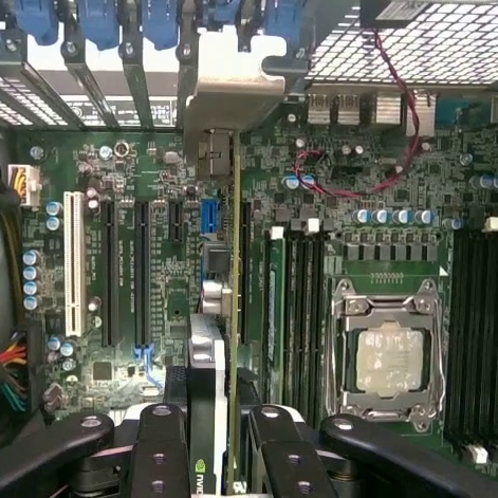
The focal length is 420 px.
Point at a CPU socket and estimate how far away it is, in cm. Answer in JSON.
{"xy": [384, 370], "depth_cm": 26.4}
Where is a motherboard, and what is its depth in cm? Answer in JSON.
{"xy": [363, 283], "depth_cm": 26.6}
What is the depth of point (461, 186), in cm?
26.6
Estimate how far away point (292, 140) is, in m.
0.258
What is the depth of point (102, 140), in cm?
25.5
